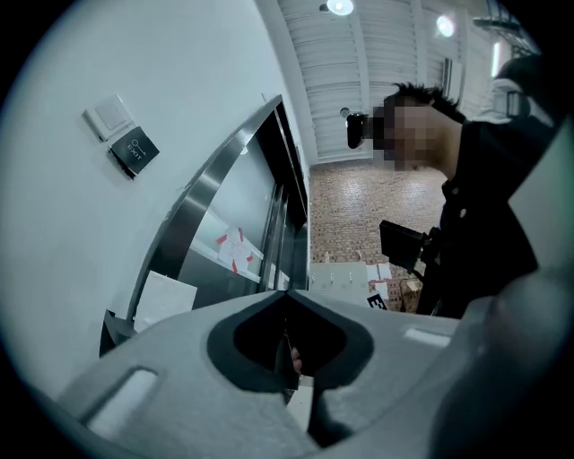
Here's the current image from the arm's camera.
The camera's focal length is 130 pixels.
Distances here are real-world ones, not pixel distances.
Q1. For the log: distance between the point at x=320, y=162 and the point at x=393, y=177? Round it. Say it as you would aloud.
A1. two hundred sixty centimetres

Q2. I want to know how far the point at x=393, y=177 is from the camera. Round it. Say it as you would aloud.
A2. three hundred forty-five centimetres

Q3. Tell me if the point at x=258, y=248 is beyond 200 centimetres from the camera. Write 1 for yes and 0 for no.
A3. 0

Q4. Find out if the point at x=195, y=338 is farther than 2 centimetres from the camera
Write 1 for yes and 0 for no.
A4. 1

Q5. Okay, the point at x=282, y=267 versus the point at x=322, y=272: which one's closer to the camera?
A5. the point at x=282, y=267

